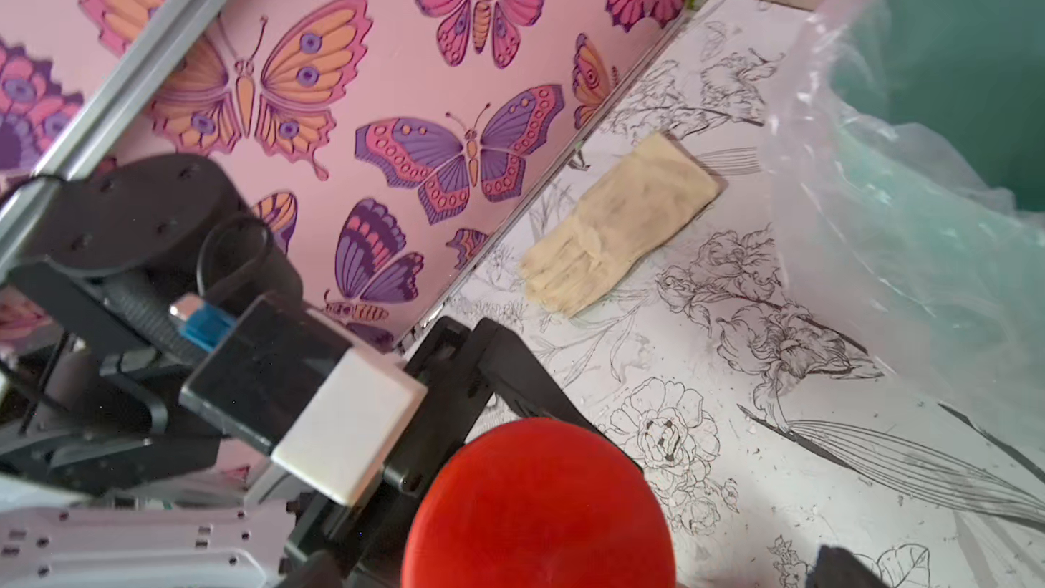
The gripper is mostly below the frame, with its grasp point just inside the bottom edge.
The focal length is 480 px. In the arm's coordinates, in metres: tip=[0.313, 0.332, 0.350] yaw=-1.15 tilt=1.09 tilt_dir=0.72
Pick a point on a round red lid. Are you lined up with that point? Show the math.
Round red lid: pixel (536, 574)
Spot straight below the gripper: (625, 587)
Error right in the image ≈ -0.017 m
Error up in the image ≈ 0.002 m
Image right, in the arm's axes = (cos(yaw), sin(yaw)) = (cos(-1.15), sin(-1.15)) = (0.408, -0.913)
Image up, in the arm's axes = (-sin(yaw), cos(yaw)) = (0.913, 0.408)
Move = error right × image right + error up × image up = -0.017 × (0.408, -0.913) + 0.002 × (0.913, 0.408) = (-0.005, 0.016) m
Goal = tip + move = (0.313, 0.332) + (-0.005, 0.016) = (0.308, 0.348) m
Distance to move = √((-0.005)² + 0.016²) = 0.017 m
Lined up (within 0.02 m)? 0.017 < 0.02, so yes
